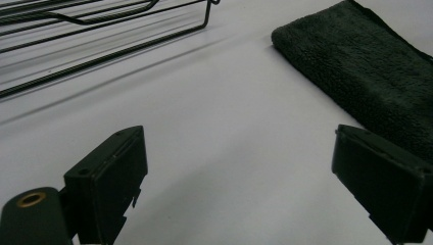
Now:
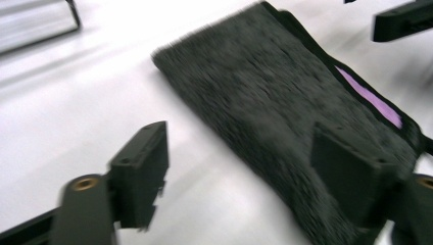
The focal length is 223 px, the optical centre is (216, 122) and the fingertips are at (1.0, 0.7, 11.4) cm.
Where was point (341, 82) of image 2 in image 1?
[427, 60]
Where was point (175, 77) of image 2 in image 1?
[293, 45]
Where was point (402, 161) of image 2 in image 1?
out of view
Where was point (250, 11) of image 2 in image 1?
[339, 6]
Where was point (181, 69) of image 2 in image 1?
[298, 40]
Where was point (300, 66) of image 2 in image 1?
[390, 47]
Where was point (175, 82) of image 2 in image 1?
[293, 50]
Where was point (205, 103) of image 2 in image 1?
[321, 63]
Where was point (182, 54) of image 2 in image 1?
[295, 31]
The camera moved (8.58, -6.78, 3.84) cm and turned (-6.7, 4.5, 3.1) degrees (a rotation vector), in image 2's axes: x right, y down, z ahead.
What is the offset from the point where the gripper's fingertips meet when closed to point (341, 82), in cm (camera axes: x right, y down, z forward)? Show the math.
Same point in image 1: (427, 60)
Lens distortion: small
Without the rotation = (427, 60) rotated by (6.7, -4.5, -3.1) degrees = (400, 25)
Parallax in x = 400 - 341 = 59 px
Pixels from centre = 400 - 216 = 184 px
Depth = (focal length * move right - pixels from centre * move ahead) / parallax = (223 * 8.58 - 184 * 3.84) / 59 = (1913.34 - 706.56) / 59 = 1206.78 / 59 = 20.5 cm
Right of the camera = (x - centre x) * depth / focal length = (341 - 216) * 20.5 / 223 = 11.5 cm
Down from the camera = (y - centre y) * depth / focal length = (82 - 122) * 20.5 / 223 = -3.7 cm
Offset = (right, down, depth) - fingertips = (11.5, -3.7, 20.5) - (1.0, 0.7, 11.4) = (10.5, -4.4, 9.1) cm
Is that point where the fingertips would close? no
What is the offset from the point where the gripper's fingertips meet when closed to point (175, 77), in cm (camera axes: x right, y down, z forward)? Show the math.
Same point in image 1: (293, 45)
Lens distortion: small
Without the rotation = (293, 45) rotated by (6.7, -4.5, -3.1) degrees = (272, 13)
Parallax in x = 272 - 175 = 97 px
Pixels from centre = 272 - 216 = 56 px
Depth = (focal length * move right - pixels from centre * move ahead) / parallax = (223 * 8.58 - 56 * 3.84) / 97 = (1913.34 - 215.04) / 97 = 1698.3 / 97 = 17.5 cm
Right of the camera = (x - centre x) * depth / focal length = (175 - 216) * 17.5 / 223 = -3.2 cm
Down from the camera = (y - centre y) * depth / focal length = (77 - 122) * 17.5 / 223 = -3.5 cm
Offset = (right, down, depth) - fingertips = (-3.2, -3.5, 17.5) - (1.0, 0.7, 11.4) = (-4.2, -4.2, 6.1) cm
Is that point where the fingertips would close? no
